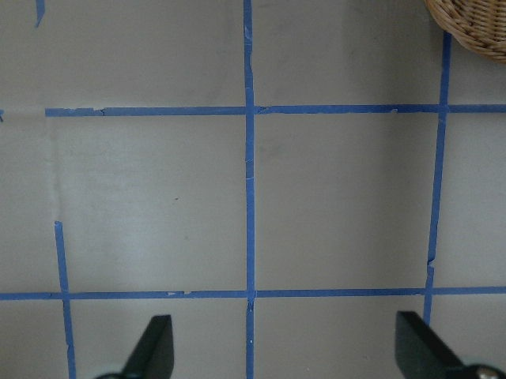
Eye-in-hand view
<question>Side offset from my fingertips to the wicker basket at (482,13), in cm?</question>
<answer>25.2 centimetres to the right.</answer>
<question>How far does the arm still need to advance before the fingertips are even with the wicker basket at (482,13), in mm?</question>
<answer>Roughly 283 millimetres.</answer>
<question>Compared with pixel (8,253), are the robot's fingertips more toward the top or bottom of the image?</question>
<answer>Bottom.</answer>
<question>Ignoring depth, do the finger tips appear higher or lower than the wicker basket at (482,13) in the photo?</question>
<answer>Lower.</answer>
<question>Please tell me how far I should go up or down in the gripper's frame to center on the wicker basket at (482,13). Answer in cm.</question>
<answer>23.8 centimetres up.</answer>
